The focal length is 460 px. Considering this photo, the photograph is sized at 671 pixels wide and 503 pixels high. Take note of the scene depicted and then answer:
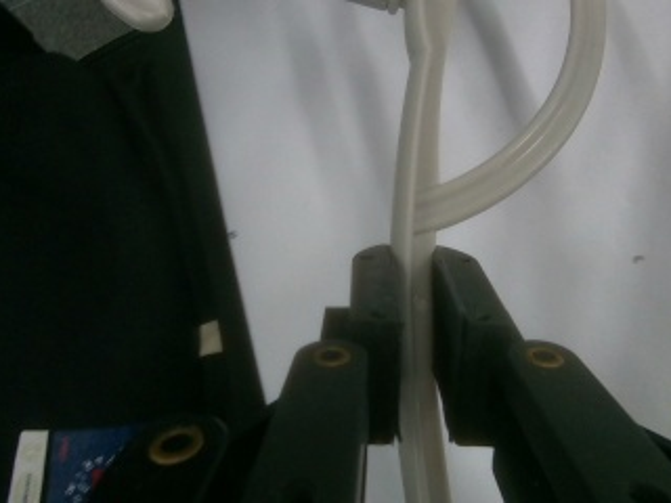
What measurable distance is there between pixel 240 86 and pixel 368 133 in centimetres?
6.2

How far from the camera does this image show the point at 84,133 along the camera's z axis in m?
0.28

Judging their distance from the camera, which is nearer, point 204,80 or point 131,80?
point 204,80

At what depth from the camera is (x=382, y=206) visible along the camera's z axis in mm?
168

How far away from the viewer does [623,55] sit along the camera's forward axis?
0.504 feet

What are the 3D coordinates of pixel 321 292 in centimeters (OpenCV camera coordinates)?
(-0.5, 1.5, 16.8)

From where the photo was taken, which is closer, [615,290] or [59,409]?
[615,290]

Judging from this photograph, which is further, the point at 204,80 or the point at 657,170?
the point at 204,80

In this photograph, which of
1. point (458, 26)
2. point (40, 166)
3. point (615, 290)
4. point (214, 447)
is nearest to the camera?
point (214, 447)

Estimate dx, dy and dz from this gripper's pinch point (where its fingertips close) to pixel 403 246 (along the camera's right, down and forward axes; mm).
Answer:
(-4, -10, -23)

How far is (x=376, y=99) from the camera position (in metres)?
0.18

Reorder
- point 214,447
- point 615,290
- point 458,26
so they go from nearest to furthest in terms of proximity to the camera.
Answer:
1. point 214,447
2. point 615,290
3. point 458,26

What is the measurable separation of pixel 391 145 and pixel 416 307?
0.321 feet

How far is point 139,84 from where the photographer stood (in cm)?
31.7

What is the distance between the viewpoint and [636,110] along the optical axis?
14.9 cm

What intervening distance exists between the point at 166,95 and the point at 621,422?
317mm

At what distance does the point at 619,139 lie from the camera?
0.15m

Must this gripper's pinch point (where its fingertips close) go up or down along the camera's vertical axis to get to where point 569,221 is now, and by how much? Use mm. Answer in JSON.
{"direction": "up", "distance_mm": 19}

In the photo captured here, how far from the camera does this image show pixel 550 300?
146 millimetres

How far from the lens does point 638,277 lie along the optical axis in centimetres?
13.9

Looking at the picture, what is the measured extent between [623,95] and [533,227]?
0.185 ft

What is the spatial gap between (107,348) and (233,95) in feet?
0.45

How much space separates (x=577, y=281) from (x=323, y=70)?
127mm

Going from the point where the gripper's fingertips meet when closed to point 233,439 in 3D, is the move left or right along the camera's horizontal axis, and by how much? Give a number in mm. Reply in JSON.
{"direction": "left", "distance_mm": 30}

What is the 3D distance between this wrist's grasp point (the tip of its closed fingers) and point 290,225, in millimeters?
76

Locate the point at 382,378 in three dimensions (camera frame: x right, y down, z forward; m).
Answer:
(0.008, 0.021, 0.075)

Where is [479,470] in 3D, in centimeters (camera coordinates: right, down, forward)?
(4.4, 6.7, 13.5)
